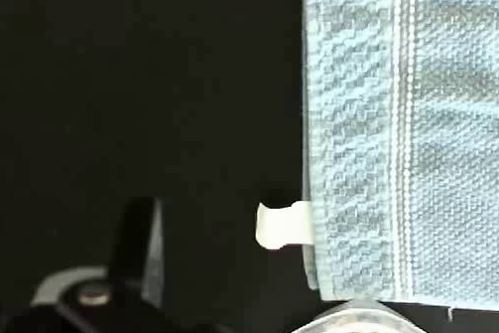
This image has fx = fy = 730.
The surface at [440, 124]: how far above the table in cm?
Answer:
0.0
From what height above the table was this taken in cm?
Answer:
45.4
